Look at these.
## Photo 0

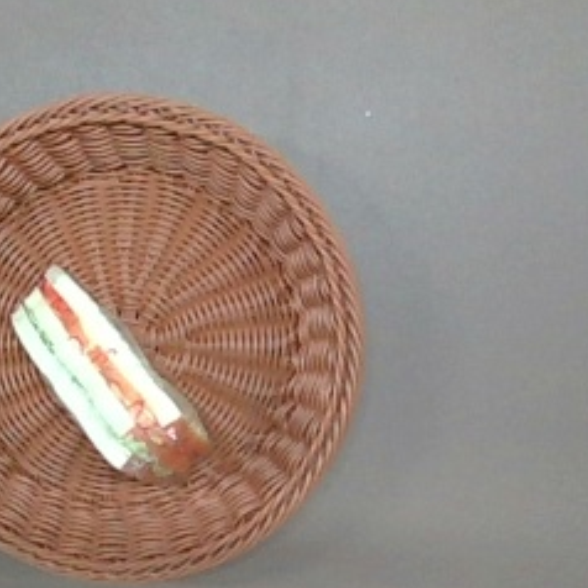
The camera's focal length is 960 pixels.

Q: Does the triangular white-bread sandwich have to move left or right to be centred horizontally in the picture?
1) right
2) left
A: 1
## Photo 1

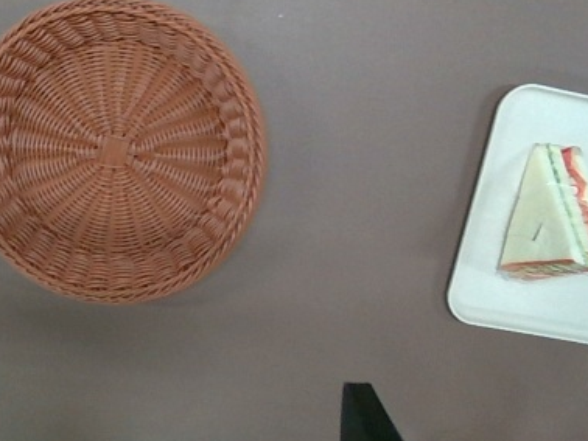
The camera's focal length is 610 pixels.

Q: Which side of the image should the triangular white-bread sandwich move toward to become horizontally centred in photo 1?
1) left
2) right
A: 1
